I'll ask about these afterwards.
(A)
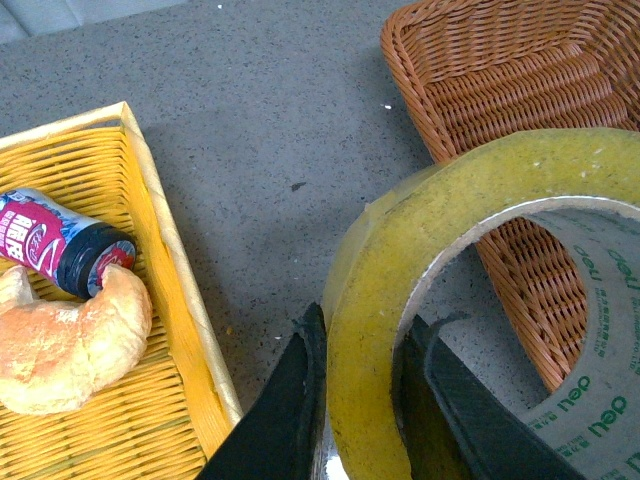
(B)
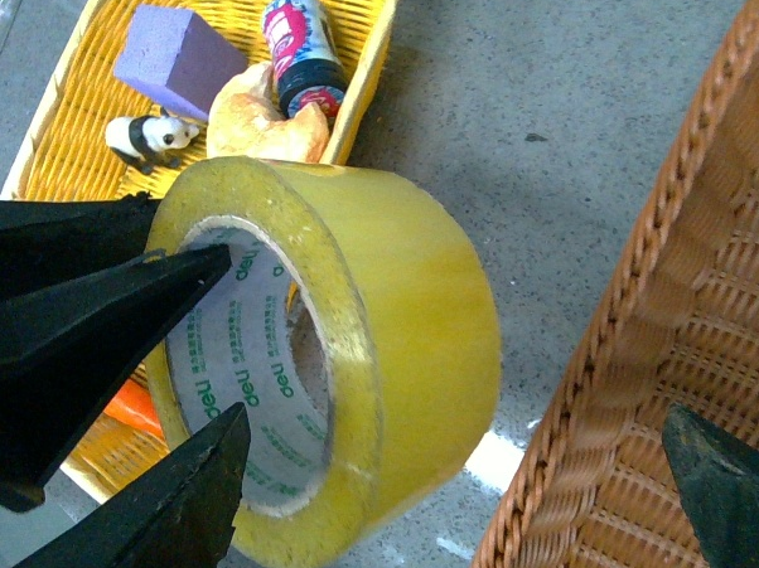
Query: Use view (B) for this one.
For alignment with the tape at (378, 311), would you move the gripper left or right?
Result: left
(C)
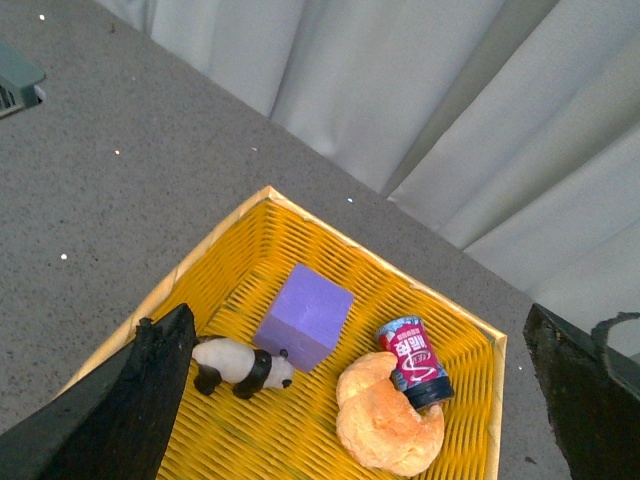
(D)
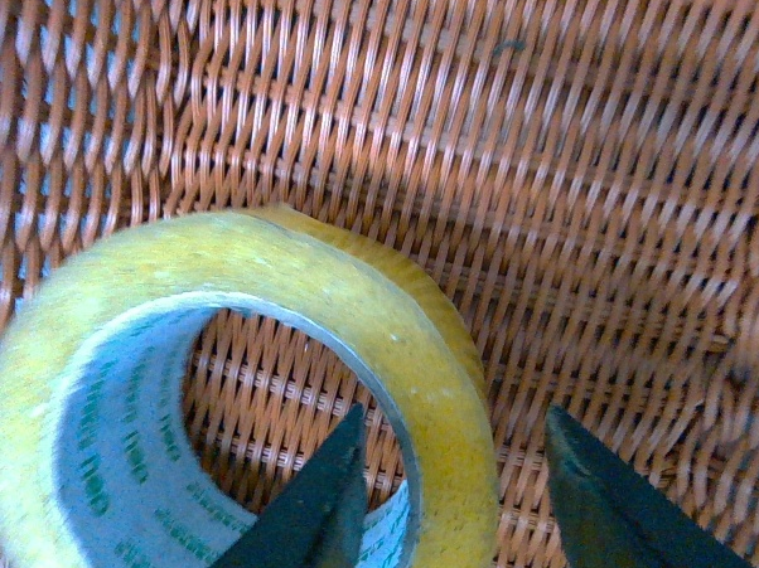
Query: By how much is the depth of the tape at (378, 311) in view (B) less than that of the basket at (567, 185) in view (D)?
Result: 41 mm
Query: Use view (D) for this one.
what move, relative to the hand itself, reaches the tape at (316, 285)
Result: 25 mm left, 25 mm up and 10 mm forward
